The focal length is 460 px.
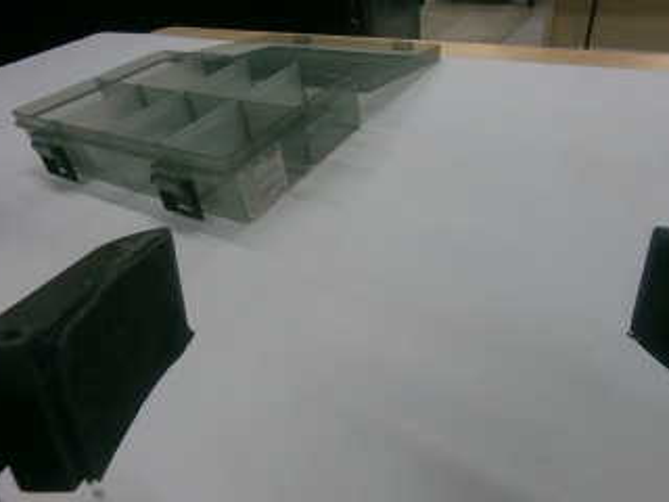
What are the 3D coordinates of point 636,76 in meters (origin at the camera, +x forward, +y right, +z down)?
(0.326, 0.231, -0.134)

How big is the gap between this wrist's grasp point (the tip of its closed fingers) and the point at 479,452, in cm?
6.9

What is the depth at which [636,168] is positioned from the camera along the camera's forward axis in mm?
239

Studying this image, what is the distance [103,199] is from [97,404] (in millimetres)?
264

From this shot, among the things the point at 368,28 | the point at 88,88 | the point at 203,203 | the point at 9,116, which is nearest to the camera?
the point at 203,203

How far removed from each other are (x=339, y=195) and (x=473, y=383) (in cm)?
14.1

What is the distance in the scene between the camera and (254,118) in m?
0.29

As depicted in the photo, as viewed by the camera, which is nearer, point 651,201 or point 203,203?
point 651,201

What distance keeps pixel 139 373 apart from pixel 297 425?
0.300 feet

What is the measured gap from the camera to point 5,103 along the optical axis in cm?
47.8

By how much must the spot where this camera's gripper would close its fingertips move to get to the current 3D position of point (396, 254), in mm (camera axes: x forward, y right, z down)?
(107, 11, -5)

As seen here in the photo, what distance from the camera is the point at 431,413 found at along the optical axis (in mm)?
153

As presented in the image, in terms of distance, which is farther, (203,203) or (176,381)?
(203,203)

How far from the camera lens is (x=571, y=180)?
240 millimetres

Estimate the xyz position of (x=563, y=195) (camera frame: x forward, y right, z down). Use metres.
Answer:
(0.231, 0.122, -0.029)

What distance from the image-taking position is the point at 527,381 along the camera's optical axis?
0.15m

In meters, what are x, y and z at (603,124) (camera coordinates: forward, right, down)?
(0.280, 0.175, -0.083)

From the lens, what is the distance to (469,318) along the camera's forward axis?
0.18m

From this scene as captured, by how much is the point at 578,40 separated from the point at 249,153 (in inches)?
59.09

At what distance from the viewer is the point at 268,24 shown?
1379mm

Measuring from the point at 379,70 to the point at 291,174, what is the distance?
0.602 feet

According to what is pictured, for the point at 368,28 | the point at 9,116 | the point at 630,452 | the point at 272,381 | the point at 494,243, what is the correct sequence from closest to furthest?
the point at 630,452 → the point at 272,381 → the point at 494,243 → the point at 9,116 → the point at 368,28

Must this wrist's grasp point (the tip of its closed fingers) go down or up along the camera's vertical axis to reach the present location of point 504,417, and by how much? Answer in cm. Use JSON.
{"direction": "down", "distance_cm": 4.9}

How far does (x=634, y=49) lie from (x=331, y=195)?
147.0 centimetres

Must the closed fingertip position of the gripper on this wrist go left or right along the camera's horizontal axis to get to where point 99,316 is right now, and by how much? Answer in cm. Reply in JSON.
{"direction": "left", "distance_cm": 5.3}

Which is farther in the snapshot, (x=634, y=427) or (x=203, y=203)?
(x=203, y=203)

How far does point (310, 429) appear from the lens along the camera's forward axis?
0.16m
